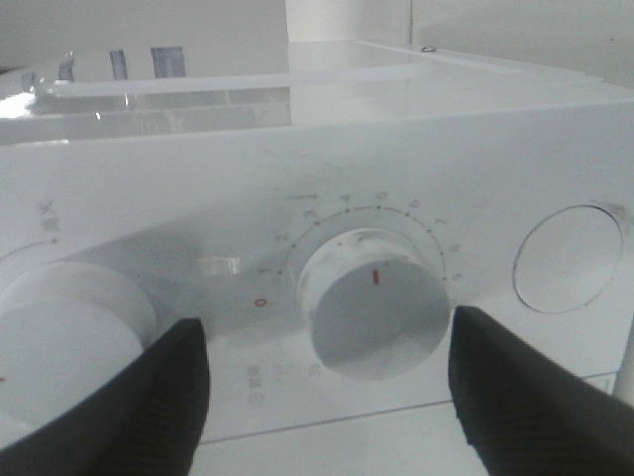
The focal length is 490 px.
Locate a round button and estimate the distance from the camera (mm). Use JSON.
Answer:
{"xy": [569, 259], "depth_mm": 145}

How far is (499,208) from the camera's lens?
0.441ft

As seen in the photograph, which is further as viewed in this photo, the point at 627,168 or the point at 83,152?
the point at 627,168

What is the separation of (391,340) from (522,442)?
4.7 centimetres

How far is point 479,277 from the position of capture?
0.142m

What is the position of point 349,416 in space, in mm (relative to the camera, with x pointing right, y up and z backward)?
(10, -62, -156)

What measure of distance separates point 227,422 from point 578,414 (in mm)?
102

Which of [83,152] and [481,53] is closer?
[83,152]

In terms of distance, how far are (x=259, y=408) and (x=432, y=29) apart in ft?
0.887

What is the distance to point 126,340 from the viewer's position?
112mm

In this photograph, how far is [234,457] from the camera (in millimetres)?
156

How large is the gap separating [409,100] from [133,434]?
0.363 feet

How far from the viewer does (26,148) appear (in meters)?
0.109

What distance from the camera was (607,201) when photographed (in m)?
0.140

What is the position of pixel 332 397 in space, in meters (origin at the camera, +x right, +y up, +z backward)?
(0.005, -0.054, -0.152)

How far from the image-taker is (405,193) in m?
0.128

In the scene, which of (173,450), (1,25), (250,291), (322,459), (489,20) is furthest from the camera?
(1,25)

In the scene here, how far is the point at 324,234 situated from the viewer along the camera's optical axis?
128 millimetres
